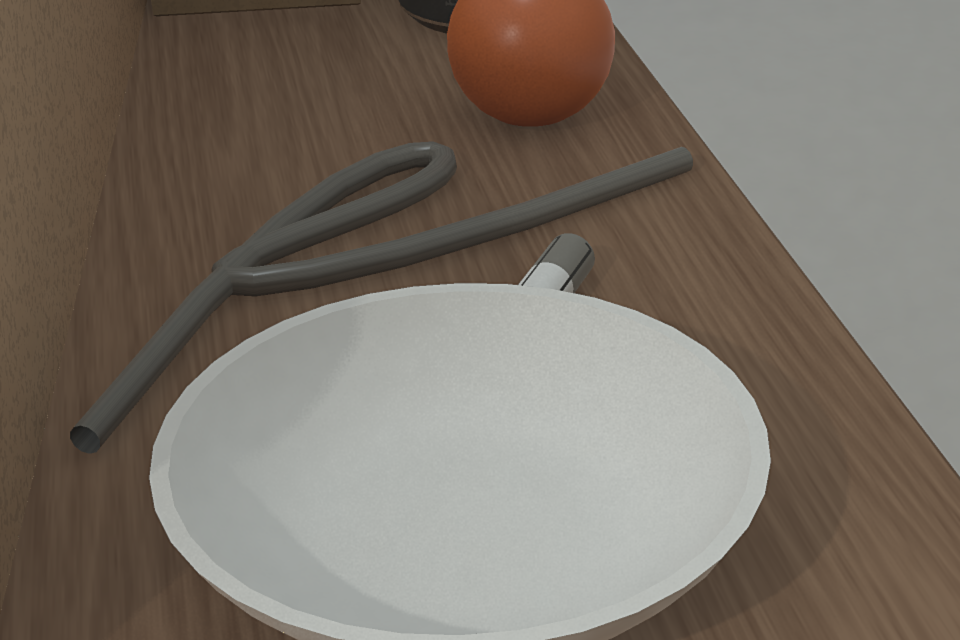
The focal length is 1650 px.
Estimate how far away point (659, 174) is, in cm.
39.5
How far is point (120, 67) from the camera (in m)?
0.449
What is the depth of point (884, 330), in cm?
165.9
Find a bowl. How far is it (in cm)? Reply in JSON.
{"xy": [460, 467], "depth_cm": 29.6}
